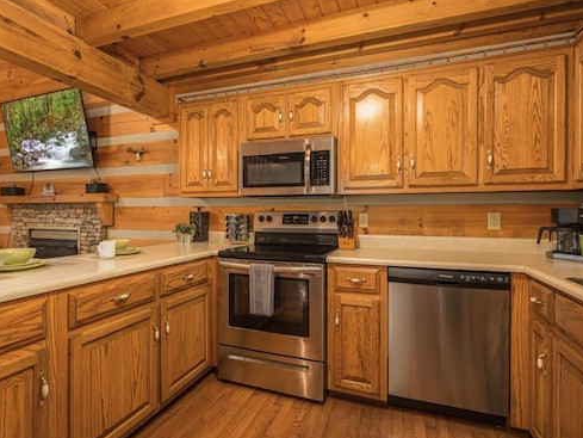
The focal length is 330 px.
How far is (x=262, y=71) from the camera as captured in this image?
2898 mm

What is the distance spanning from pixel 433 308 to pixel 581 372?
715mm

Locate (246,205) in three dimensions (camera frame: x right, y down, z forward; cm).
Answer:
(-42, -12, 297)

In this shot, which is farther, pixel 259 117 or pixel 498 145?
pixel 259 117

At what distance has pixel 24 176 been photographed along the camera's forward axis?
4.02 m

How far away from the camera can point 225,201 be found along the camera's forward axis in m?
3.05

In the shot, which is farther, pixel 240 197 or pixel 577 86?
pixel 240 197

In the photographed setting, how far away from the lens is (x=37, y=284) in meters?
1.25

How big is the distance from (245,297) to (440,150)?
1.66 metres

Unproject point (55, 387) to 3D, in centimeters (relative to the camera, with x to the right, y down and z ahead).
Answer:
(-97, 69, 132)

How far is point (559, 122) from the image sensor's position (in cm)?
196

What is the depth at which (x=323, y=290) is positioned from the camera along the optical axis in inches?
82.6

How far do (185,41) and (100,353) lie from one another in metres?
2.43

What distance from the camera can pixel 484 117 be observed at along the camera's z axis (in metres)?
2.09

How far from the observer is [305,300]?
215cm

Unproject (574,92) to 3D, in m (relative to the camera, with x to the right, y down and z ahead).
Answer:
(1.62, -0.73, 1.92)

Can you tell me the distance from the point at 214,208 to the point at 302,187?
1069mm

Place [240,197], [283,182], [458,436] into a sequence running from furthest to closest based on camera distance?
[240,197] → [283,182] → [458,436]

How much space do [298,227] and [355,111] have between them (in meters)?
0.99

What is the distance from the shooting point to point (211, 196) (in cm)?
280

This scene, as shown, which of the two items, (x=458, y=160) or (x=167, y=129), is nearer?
(x=458, y=160)

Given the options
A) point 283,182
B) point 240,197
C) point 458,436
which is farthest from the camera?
point 240,197

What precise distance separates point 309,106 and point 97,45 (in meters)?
1.64
